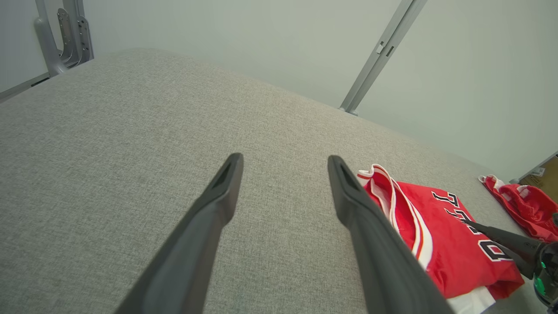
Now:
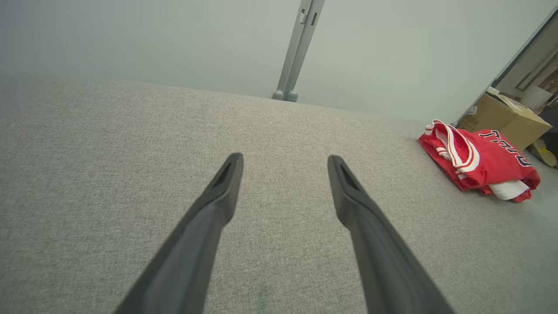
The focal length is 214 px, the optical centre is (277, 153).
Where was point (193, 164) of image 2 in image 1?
[285, 137]
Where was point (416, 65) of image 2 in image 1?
[484, 111]
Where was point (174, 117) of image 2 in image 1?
[272, 104]
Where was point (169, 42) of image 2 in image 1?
[264, 50]
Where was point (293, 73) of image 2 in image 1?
[358, 95]
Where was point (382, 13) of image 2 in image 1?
[457, 56]
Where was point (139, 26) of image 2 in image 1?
[245, 33]
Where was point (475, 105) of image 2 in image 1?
[542, 167]
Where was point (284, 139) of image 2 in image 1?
[352, 140]
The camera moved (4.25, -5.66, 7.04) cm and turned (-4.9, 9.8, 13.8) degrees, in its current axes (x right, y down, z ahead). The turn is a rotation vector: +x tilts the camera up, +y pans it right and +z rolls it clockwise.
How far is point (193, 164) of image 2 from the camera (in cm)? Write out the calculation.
Same point in image 1: (285, 137)
Lens distortion: small
With the camera's turn undone = (285, 137) rotated by (4.9, -9.8, -13.8) degrees = (242, 121)
Disparity in x = 242 - 193 = 49 px
Pixels from centre = 242 - 277 = -35 px
Depth = (focal length * move right - pixels from centre * move ahead) / disparity = (214 * 4.25 - (-35) * 7.04) / 49 = (909.5 - (-246.4)) / 49 = 1155.9 / 49 = 23.6 cm
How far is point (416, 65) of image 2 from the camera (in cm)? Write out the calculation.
Same point in image 1: (484, 111)
Lens distortion: too large to triangulate
Depth by eye ≈ 74.3 cm
